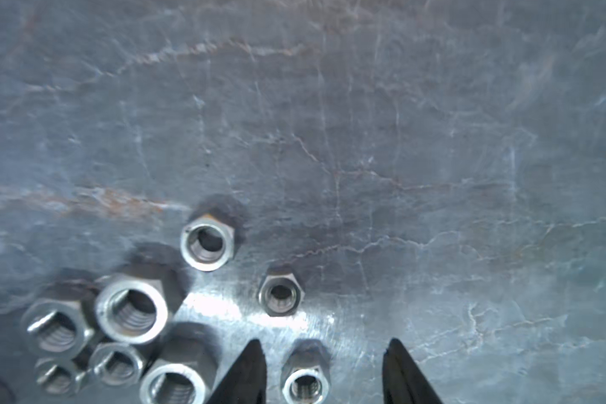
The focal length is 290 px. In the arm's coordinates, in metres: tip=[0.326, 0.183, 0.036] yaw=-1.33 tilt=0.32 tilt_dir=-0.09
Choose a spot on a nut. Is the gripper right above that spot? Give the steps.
Nut: pixel (176, 384)
Spot straight below the gripper: (316, 315)
Gap right in the image ≈ -0.056 m
Gap up in the image ≈ -0.022 m
Image right, in the arm's axes = (cos(yaw), sin(yaw)) = (cos(-1.33), sin(-1.33)) = (0.238, -0.971)
Image up, in the arm's axes = (-sin(yaw), cos(yaw)) = (0.971, 0.238)
Move = gap right · image right + gap up · image up = -0.056 · (0.238, -0.971) + (-0.022) · (0.971, 0.238) = (-0.035, 0.049) m
Goal = tip + move = (0.326, 0.183) + (-0.035, 0.049) = (0.291, 0.232) m
Length of the move = √((-0.035)² + 0.049²) = 0.060 m
Lined up (within 0.02 m)? 0.060 ≥ 0.02, so no
